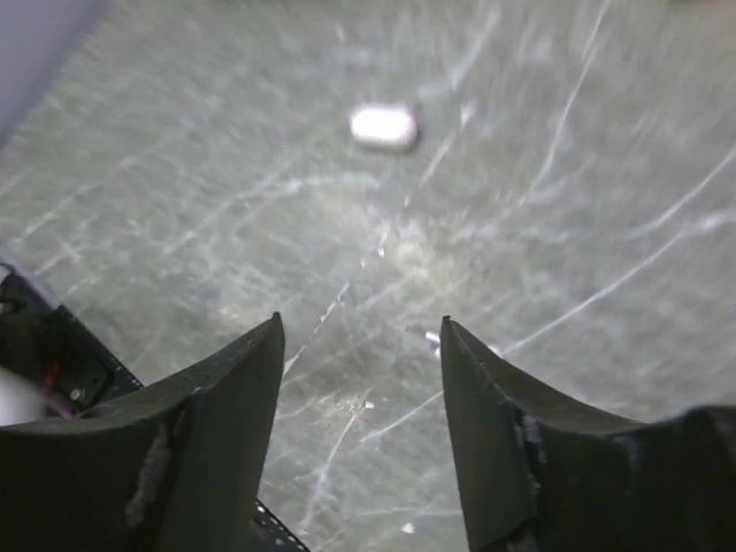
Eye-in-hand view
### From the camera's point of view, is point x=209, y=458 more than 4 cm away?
yep

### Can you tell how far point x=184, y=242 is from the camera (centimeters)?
Roughly 48.0 cm from the viewpoint.

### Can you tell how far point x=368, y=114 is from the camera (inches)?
The camera is 17.3 in from point x=368, y=114.

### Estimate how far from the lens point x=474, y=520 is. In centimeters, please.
Roughly 9.5 cm from the viewpoint.

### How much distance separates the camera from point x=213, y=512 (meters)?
Maybe 0.086 m.

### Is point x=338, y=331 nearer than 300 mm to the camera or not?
nope

